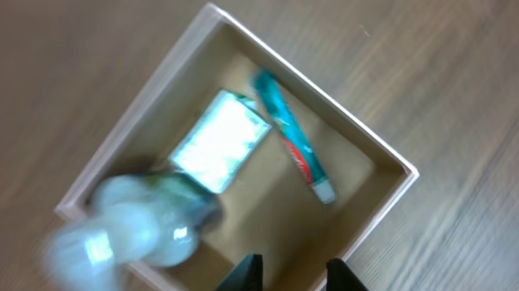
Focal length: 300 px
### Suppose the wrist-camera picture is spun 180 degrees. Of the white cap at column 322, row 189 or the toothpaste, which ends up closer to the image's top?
the white cap

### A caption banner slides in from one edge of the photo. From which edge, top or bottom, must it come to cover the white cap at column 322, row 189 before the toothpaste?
bottom

